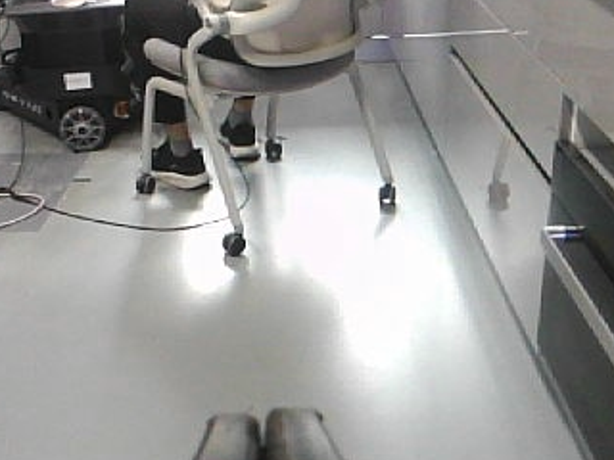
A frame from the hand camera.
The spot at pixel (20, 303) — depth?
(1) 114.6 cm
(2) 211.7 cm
2
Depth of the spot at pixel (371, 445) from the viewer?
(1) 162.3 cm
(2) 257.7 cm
1
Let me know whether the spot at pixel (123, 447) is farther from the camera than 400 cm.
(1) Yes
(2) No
2
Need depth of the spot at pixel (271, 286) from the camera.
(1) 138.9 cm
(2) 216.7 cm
2
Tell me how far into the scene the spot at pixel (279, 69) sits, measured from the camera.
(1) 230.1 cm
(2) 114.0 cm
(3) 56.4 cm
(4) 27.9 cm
1
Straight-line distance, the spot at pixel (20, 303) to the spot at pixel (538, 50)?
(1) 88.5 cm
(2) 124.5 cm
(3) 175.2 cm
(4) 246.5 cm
2
